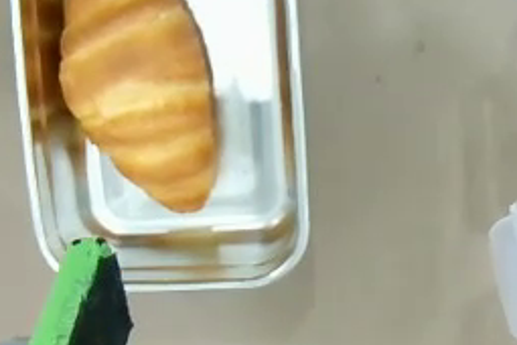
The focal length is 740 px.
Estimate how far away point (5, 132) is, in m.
0.374
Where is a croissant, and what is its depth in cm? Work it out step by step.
Position in the image: (136, 67)
Edges: (60, 83), (205, 54)
Size in pixels = √((205 - 60)² + (83 - 54)²) = 148 px
Real size ≈ 7.0 cm
Depth = focal length · real size / size in pixels = 740 · 7.0 / 148 = 35.0 cm
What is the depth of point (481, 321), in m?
0.384
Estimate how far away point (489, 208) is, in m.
0.378
